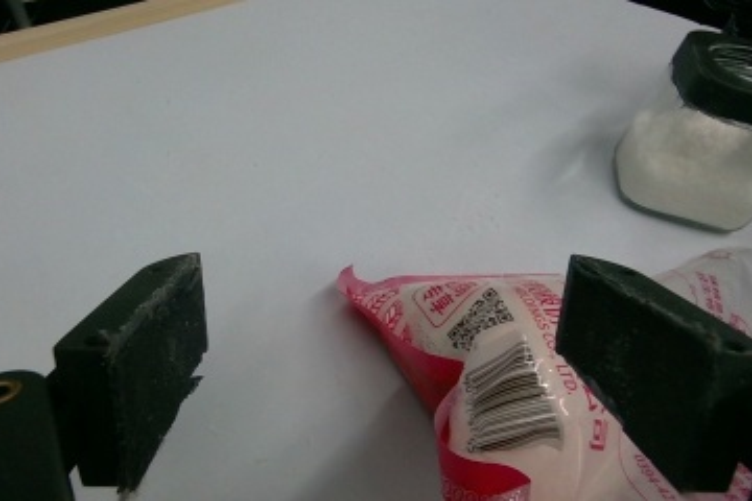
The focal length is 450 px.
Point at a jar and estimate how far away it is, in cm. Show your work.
Location: (700, 149)
Edges: (688, 221), (729, 35)
Span in pixels = sqrt((729 - 688)^2 + (221 - 35)^2) = 190 px
Actual span ≈ 10.2 cm
Distance = focal length * actual span / span in pixels = 450 * 10.2 / 190 = 24.2 cm
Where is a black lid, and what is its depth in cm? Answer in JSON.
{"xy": [727, 67], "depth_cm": 22.5}
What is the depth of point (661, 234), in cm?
25.8
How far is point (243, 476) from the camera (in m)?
0.155
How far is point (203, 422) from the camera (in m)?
0.166
